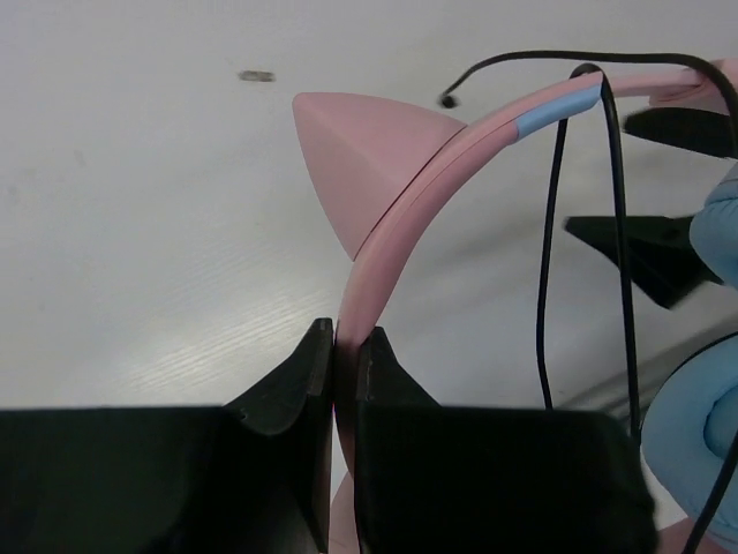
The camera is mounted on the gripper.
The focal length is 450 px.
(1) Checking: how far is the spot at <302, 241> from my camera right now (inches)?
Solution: The camera is 15.7 inches from the spot at <302, 241>.
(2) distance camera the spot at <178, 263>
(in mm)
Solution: The camera is 396 millimeters from the spot at <178, 263>.
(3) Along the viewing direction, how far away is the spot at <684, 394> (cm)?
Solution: Roughly 16.6 centimeters.
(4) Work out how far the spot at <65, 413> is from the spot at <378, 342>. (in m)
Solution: Somewhere around 0.088 meters.
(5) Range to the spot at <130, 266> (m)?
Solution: About 0.395 meters from the camera.
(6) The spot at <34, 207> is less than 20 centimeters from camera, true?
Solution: No
